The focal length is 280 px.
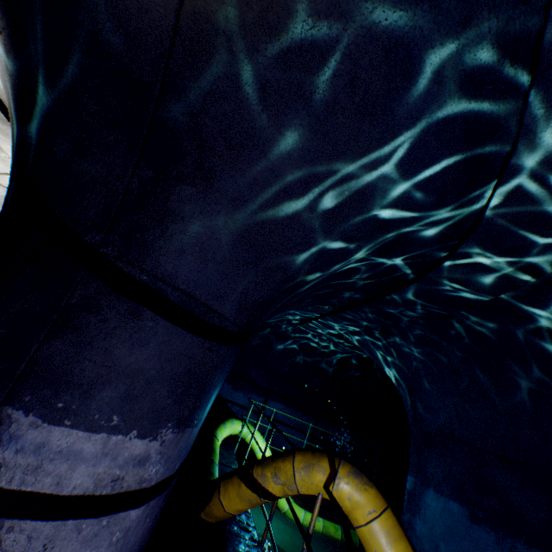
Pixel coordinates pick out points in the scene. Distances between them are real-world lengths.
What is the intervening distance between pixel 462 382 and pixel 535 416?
1.10 m

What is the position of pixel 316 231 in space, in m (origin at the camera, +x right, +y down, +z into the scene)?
(0.33, -0.37, 2.29)

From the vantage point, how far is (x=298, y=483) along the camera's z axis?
2.84 m

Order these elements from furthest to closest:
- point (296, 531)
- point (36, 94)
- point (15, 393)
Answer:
point (296, 531) → point (36, 94) → point (15, 393)

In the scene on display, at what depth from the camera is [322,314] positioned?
6965 millimetres

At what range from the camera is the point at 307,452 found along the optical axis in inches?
118

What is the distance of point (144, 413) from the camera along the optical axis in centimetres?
184

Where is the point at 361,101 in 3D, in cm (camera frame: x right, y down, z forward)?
(51, -103, 163)

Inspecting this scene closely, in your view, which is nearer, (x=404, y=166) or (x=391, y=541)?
(x=404, y=166)

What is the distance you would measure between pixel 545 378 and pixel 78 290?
5147mm

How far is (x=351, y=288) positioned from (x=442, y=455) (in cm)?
382

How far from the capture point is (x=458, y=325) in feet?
14.2

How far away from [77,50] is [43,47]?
29cm

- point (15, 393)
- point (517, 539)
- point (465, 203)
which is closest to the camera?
point (15, 393)

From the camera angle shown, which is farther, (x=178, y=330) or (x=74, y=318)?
(x=178, y=330)

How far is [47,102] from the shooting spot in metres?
1.73

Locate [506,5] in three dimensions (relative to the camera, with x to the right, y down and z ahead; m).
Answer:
(1.06, -1.25, 1.27)

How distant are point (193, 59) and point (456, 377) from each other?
5.89 m

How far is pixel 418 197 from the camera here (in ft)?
7.40

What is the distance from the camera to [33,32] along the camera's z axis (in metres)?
1.65

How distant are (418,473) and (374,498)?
13.1 ft

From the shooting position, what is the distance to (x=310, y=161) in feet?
6.06
